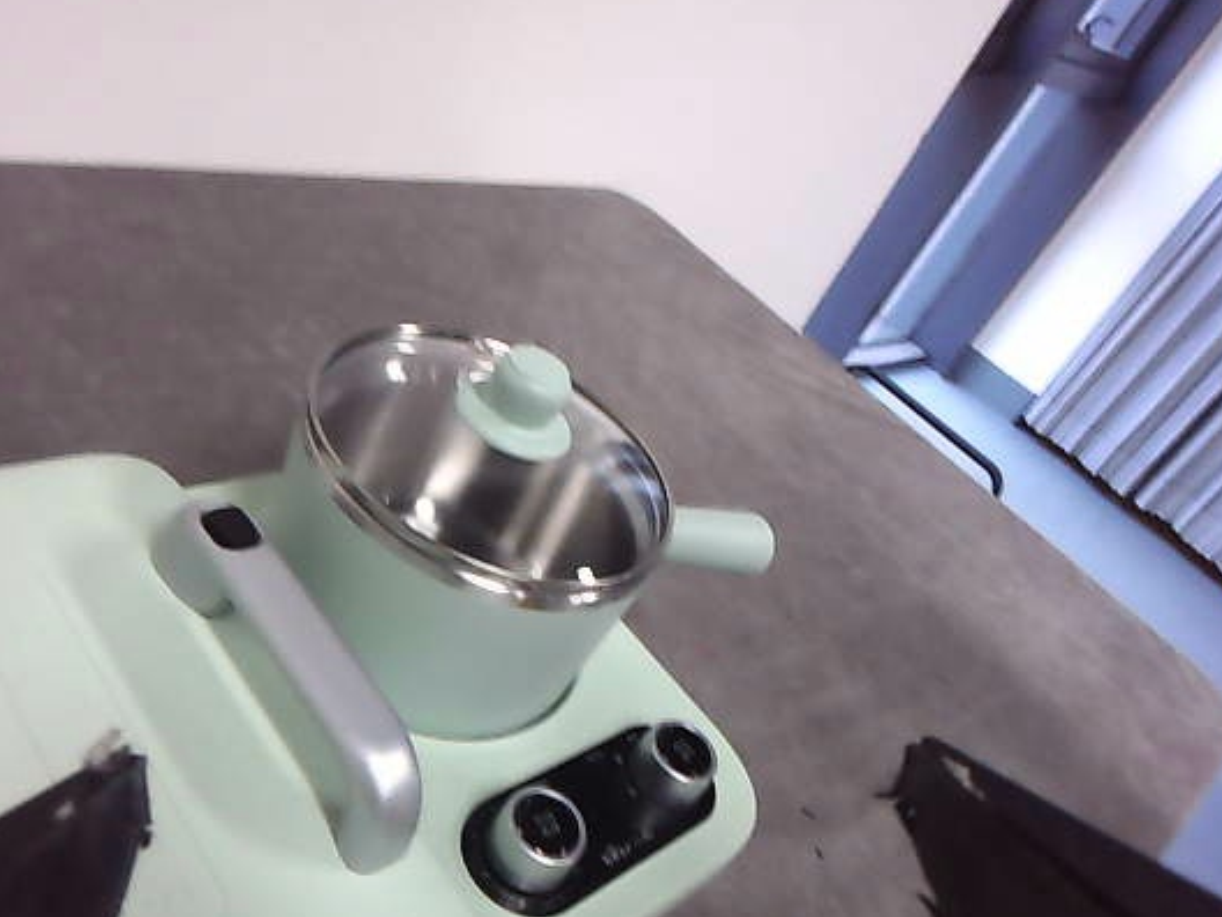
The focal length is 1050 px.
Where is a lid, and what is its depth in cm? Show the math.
Pixel: (459, 443)
Endpoints: (332, 356), (651, 566)
Span in pixels = sqrt((651 - 332)^2 + (566 - 356)^2) = 382 px
Real span ≈ 15.3 cm
Distance = focal length * real span / span in pixels = 1050 * 15.3 / 382 = 42.1 cm
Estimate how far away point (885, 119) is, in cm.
144.1
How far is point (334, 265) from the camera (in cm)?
77.8
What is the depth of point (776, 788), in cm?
55.9
